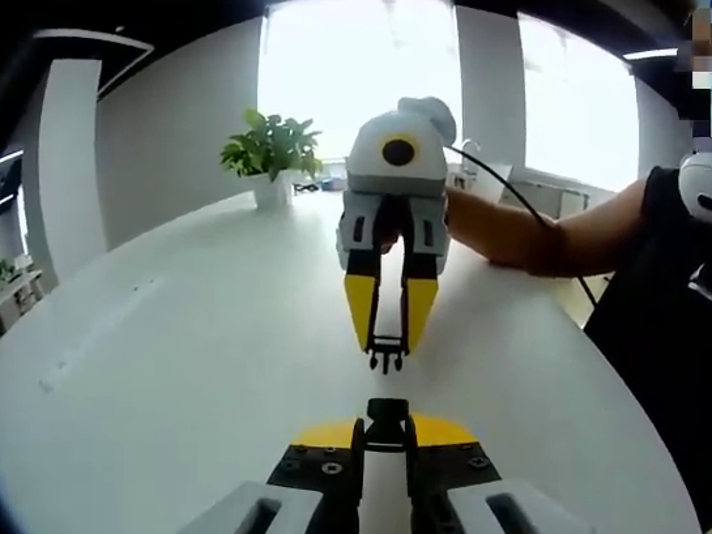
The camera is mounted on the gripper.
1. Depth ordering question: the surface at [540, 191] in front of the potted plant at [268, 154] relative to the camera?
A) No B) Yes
A
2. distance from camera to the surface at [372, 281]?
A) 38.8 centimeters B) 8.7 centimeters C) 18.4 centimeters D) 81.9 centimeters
C
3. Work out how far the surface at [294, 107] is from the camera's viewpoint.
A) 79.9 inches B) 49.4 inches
A
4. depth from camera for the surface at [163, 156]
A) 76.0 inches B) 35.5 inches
A
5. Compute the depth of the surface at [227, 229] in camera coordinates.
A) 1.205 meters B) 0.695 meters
B
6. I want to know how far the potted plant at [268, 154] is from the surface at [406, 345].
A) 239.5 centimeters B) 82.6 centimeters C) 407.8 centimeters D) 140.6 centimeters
B
